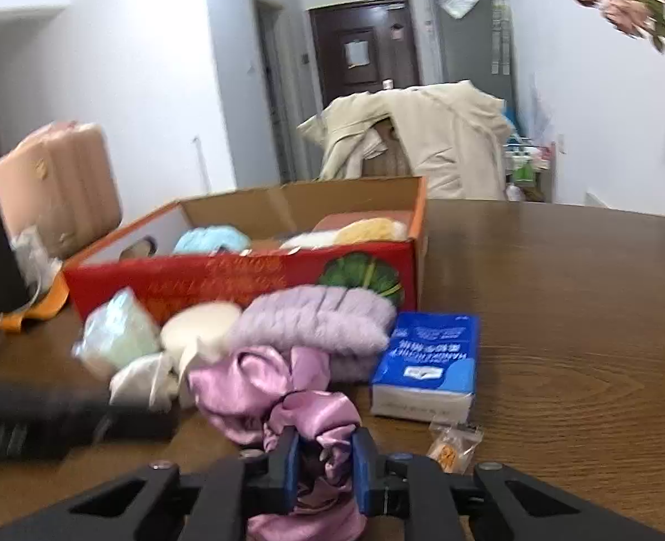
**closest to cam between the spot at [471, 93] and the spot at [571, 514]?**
the spot at [571, 514]

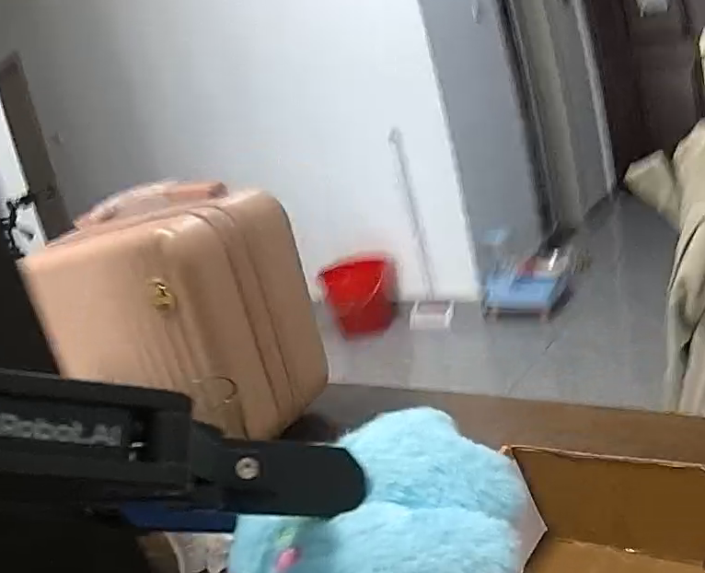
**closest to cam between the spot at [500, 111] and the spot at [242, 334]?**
the spot at [242, 334]

